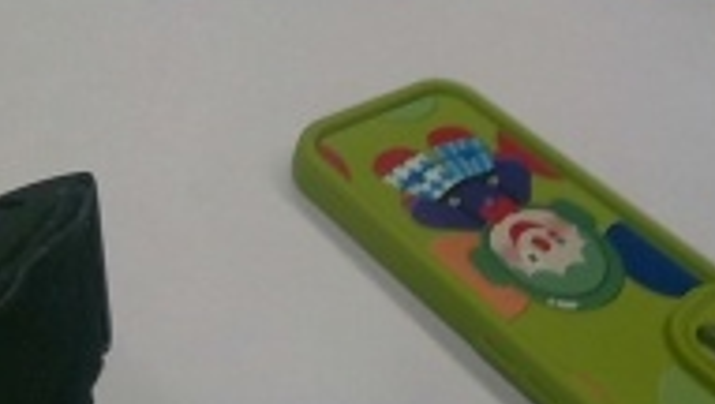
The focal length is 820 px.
The range from the camera to pixel <481, 379> is 20.3 centimeters.
Pixel <582, 140> has a depth from the camera of 28.9 centimeters.
Pixel <50, 398> lies at roughly 8.0 centimeters from the camera.
Straight-line distance, pixel <481, 379> to pixel <582, 140>: 11.9 centimeters.
